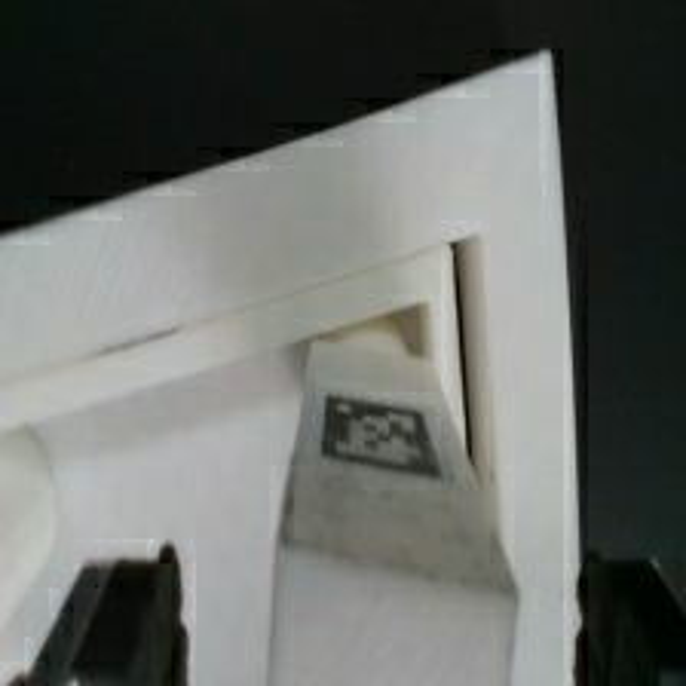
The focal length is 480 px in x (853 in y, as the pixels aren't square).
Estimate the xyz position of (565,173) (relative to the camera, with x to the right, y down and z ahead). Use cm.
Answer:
(6.4, -2.7, 14.3)

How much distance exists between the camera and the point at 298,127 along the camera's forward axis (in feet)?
0.47

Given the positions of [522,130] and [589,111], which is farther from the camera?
[589,111]

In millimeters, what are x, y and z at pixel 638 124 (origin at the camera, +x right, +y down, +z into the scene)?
(84, -35, 141)

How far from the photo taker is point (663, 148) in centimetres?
14.2

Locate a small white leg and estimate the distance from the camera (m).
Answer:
(384, 460), 0.084 m

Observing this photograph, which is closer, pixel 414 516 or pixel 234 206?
pixel 414 516

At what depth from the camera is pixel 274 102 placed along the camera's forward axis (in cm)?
14.1

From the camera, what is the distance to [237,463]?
0.504 feet

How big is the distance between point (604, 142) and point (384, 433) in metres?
0.09

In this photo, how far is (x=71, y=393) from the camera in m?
0.13

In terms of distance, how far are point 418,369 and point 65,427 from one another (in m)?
0.11

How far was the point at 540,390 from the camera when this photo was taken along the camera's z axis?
0.12 meters

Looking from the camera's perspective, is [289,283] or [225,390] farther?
[225,390]

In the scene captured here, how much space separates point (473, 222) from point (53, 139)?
0.12 meters

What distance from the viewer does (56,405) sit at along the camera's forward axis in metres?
0.13

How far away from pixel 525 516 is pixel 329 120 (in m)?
0.08

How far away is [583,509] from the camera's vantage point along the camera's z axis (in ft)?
0.51
